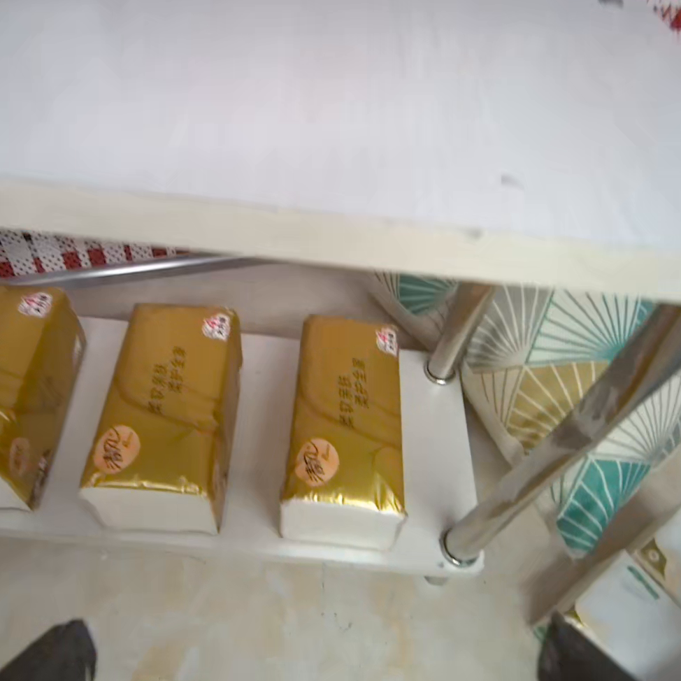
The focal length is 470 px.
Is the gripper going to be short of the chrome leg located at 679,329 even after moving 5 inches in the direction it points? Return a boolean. False
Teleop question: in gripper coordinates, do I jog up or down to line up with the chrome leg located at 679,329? You'd move up.
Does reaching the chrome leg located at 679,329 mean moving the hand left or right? Right, I think.
